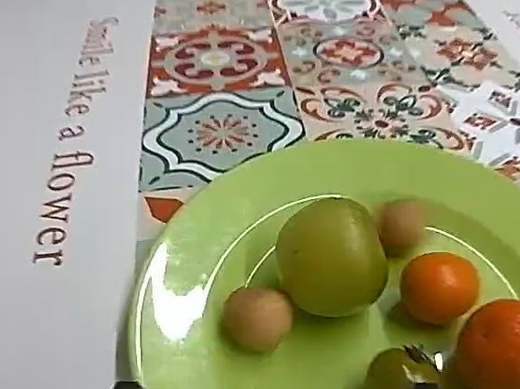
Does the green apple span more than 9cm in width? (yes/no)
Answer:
no
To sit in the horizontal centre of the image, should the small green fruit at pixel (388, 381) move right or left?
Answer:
left
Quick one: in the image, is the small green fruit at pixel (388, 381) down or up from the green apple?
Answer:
down
